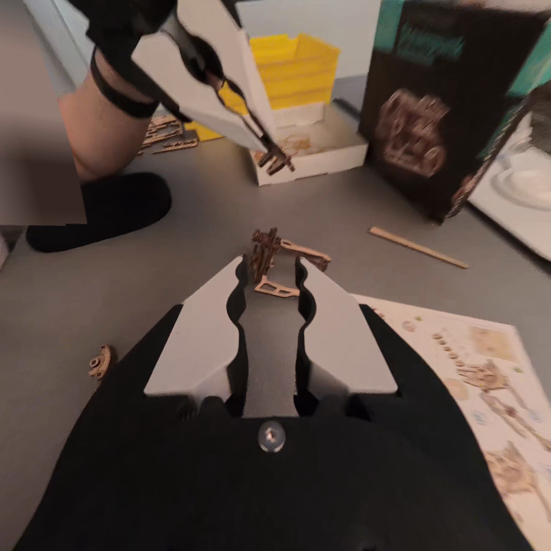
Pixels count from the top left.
Along the camera's viewing axis, the spot at pixel (137, 375) is 7 centimetres out.
Along the camera's viewing axis, the spot at pixel (182, 241) is 29 centimetres out.
Along the camera's viewing axis, the spot at pixel (205, 256) is 28 centimetres out.
